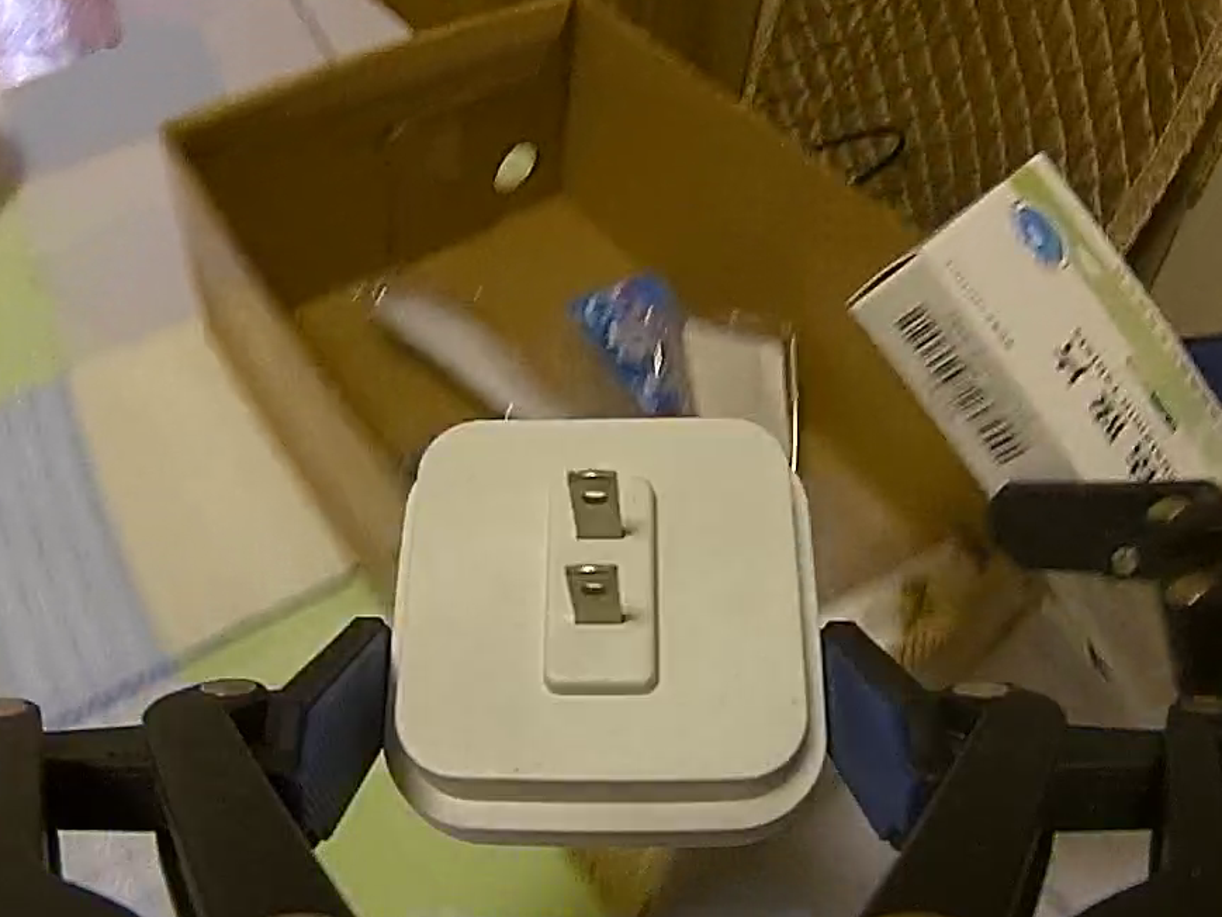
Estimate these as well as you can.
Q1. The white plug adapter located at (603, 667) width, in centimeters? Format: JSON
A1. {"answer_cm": 5.3}

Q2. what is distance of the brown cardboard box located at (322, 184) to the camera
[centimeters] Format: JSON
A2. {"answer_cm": 45.6}

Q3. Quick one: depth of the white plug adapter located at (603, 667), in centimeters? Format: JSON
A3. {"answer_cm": 12.3}

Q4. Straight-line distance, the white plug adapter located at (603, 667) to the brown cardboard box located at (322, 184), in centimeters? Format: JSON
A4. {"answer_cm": 38.1}

